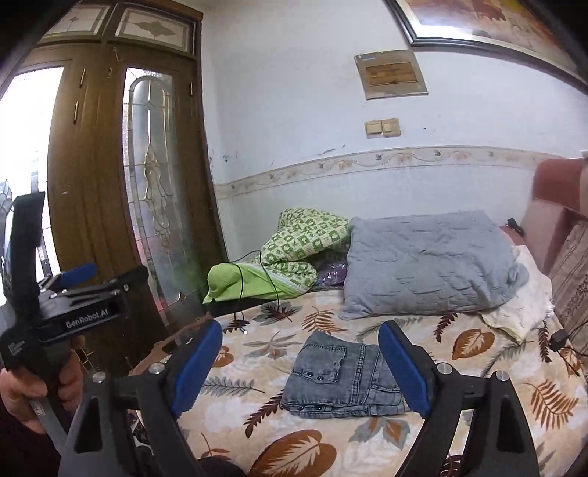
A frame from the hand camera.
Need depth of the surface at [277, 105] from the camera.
about 1.098 m
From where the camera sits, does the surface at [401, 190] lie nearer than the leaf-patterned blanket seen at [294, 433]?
nope
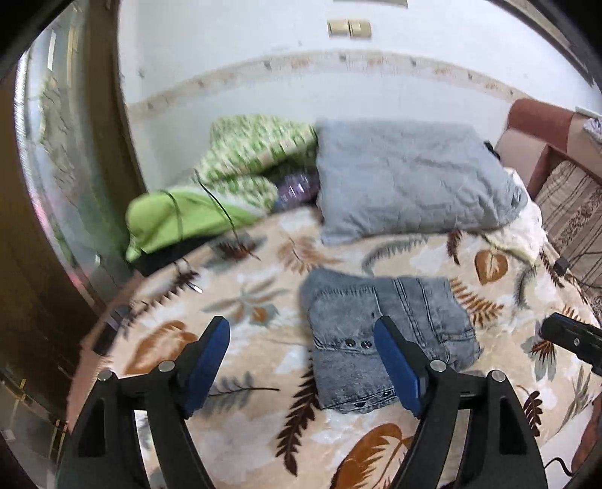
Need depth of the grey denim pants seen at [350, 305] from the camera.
about 0.346 m
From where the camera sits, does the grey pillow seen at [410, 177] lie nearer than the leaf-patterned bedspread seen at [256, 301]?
nope
